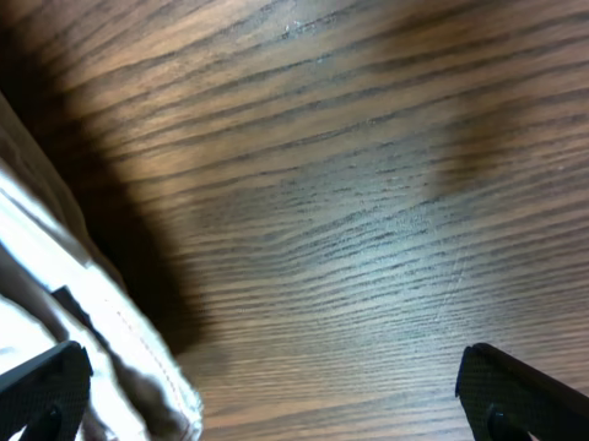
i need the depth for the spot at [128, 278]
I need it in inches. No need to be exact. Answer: About 6 inches.
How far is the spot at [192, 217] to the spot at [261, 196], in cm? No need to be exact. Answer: About 3 centimeters.
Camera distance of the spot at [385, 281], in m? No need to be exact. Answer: About 0.14 meters.
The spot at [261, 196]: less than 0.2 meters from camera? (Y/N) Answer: Y.
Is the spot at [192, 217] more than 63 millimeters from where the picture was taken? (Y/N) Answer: Y.
